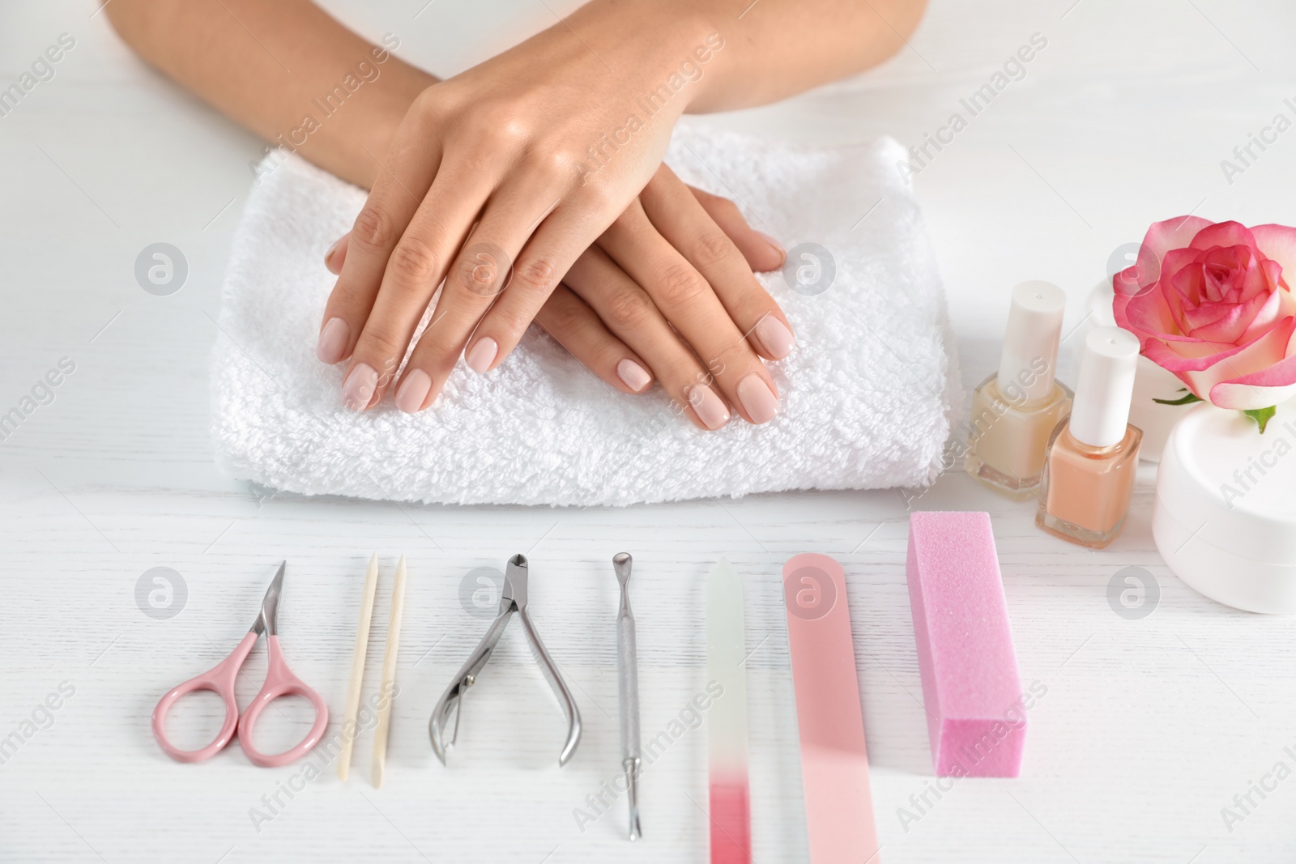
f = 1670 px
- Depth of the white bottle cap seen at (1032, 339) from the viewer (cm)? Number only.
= 54.9
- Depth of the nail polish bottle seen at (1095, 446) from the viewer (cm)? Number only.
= 54.3
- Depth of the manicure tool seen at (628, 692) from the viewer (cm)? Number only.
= 51.9
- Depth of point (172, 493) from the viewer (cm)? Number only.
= 59.2
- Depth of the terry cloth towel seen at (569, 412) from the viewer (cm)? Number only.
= 58.6
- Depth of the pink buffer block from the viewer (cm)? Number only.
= 50.9
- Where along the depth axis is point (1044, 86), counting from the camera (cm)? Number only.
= 75.5
